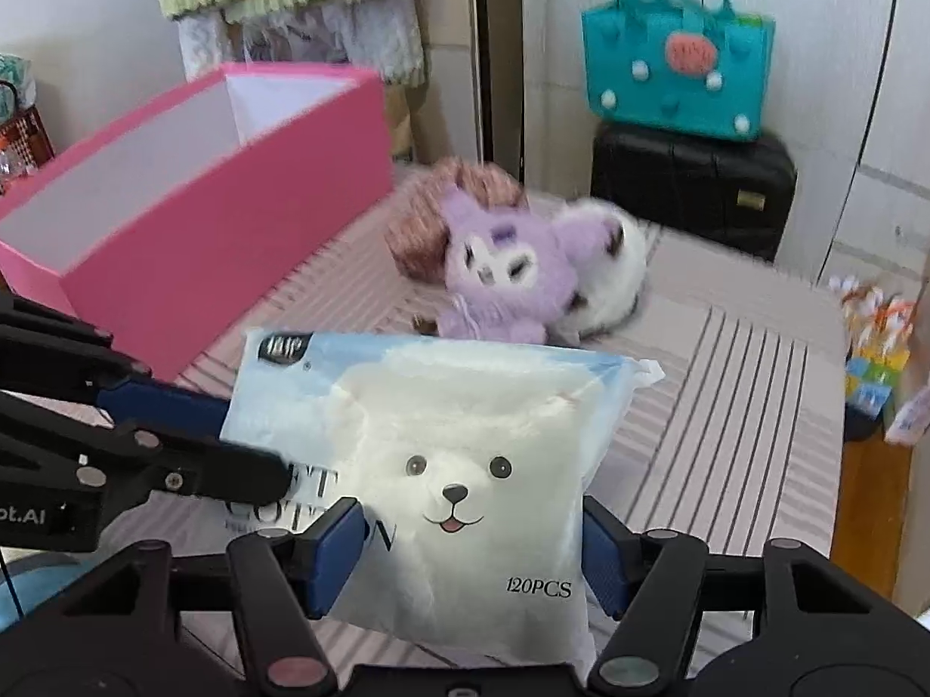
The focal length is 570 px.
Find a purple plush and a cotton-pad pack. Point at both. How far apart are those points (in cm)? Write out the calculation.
Purple plush: pixel (508, 268), depth ≈ 27.7 cm
Cotton-pad pack: pixel (470, 479), depth ≈ 14.6 cm
Gap in the image plane ≈ 8.5 cm
Depth gap = 27.7 - 14.6 = 13.1 cm
Straight-line distance = sqrt(gap in the image plane^2 + depth gap^2) = sqrt(8.5^2 + 13.1^2) = 15.6 cm
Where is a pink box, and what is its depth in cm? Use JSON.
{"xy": [205, 223], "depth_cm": 30.2}
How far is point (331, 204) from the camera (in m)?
0.400
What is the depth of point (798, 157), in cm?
87.8
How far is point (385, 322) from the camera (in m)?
0.351
